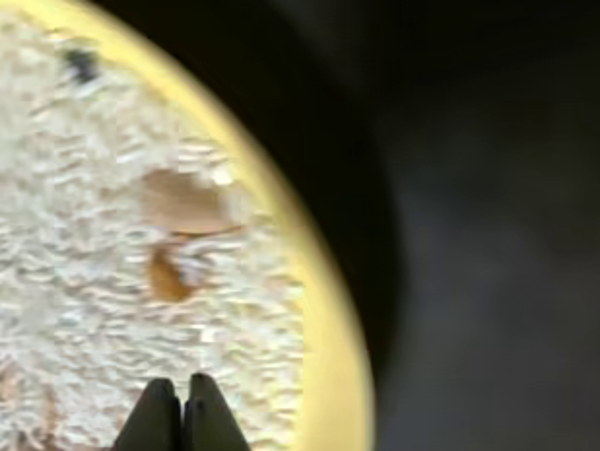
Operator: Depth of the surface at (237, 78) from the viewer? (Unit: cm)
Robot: 11.4
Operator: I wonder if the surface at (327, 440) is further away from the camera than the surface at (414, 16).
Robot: Yes.
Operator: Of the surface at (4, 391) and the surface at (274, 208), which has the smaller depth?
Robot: surface at (274, 208)
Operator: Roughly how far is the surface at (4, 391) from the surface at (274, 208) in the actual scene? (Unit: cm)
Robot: 8.7
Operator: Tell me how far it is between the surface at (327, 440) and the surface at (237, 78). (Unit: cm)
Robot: 7.6
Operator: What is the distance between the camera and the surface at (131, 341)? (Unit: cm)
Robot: 13.8
